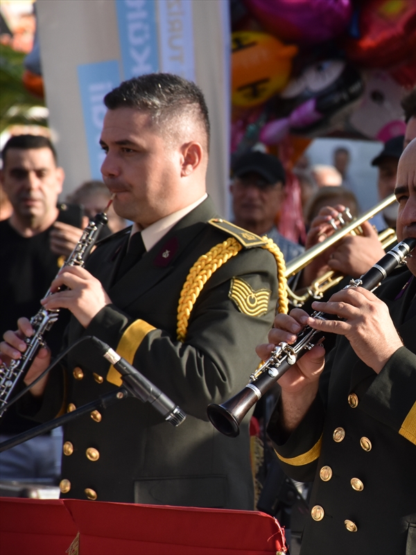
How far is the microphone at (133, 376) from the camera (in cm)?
577.3
